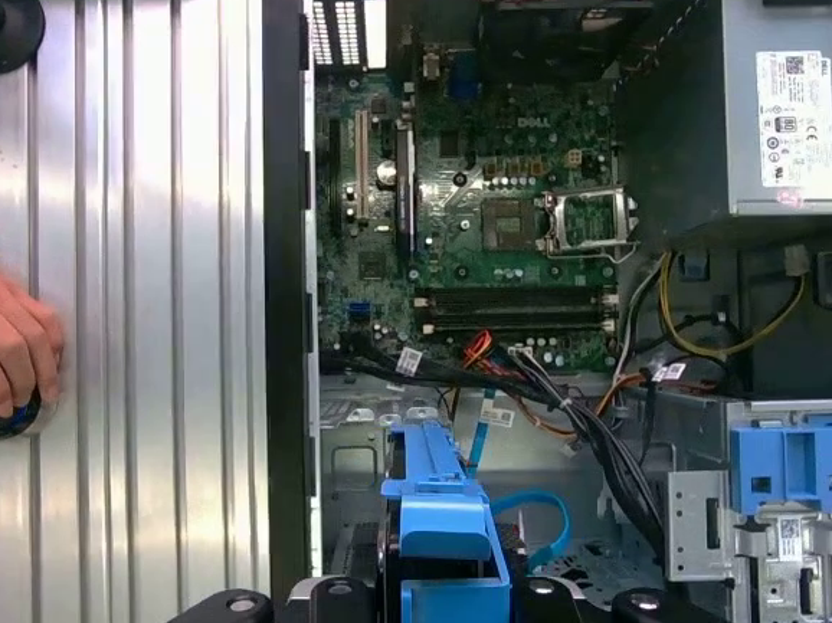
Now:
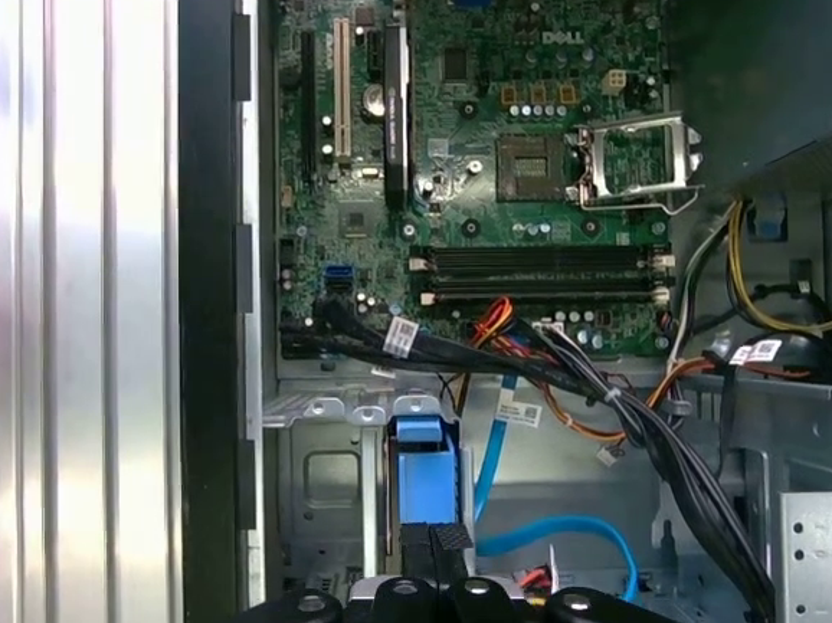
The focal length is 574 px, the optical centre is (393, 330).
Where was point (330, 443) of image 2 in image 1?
[351, 440]
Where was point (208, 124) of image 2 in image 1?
[283, 228]
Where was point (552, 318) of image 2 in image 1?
[523, 343]
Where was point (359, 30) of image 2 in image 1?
[374, 119]
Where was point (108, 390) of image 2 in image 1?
[176, 399]
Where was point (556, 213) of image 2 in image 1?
[528, 260]
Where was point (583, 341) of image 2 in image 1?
[548, 361]
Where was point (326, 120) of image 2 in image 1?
[349, 189]
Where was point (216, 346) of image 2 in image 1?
[290, 375]
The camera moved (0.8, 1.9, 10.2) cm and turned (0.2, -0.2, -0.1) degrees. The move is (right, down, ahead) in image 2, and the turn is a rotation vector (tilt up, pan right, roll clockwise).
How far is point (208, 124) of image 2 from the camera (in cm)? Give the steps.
Same point in image 1: (283, 228)
Lens distortion: small
Corrected for the turn = (283, 228) rotated by (-0.2, 0.2, 0.1) degrees = (285, 230)
Parallax in y = 230 - 124 = 106 px
Pixels from centre = 230 - 330 = -100 px
Depth = (focal length * move down - pixels from centre * move ahead) / parallax = (574 * 1.9 - (-100) * 10.2) / 106 = (1090.6 - (-1020)) / 106 = 2110.6 / 106 = 19.9 cm
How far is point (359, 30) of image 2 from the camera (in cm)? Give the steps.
Same point in image 1: (374, 119)
Lens distortion: small
Corrected for the turn = (374, 119) rotated by (-0.2, 0.2, 0.1) degrees = (376, 121)
Parallax in y = 121 - 30 = 91 px
Pixels from centre = 121 - 330 = -209 px
Depth = (focal length * move down - pixels from centre * move ahead) / parallax = (574 * 1.9 - (-209) * 10.2) / 91 = (1090.6 - (-2131.8)) / 91 = 3222.4 / 91 = 35.4 cm
